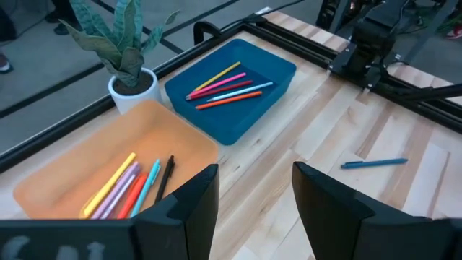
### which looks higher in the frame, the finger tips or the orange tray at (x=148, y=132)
the orange tray at (x=148, y=132)

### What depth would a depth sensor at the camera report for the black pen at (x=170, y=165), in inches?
17.1

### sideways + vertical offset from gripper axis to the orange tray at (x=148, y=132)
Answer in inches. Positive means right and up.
(-7.3, -4.3)

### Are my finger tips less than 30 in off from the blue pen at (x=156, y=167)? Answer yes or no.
yes

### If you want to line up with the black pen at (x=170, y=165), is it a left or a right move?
left

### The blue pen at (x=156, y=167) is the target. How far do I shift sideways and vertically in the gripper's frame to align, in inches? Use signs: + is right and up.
(-6.0, -5.9)

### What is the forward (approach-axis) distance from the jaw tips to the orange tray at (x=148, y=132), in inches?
14.0

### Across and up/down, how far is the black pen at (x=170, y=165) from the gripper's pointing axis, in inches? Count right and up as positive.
(-5.0, -5.9)

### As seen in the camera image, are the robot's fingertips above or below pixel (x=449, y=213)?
above

